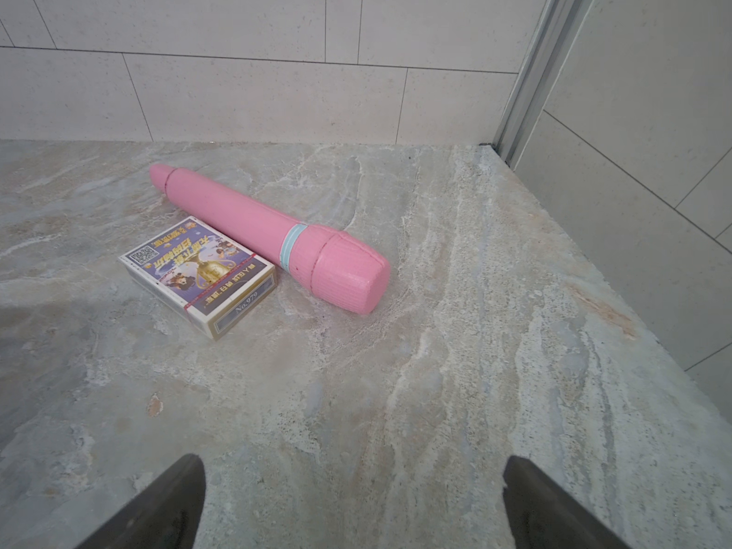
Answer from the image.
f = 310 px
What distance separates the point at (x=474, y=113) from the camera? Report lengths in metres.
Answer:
0.435
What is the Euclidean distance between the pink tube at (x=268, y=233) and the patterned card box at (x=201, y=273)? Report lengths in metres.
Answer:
0.051
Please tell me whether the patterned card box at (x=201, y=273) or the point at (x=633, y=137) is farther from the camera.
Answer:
point at (x=633, y=137)
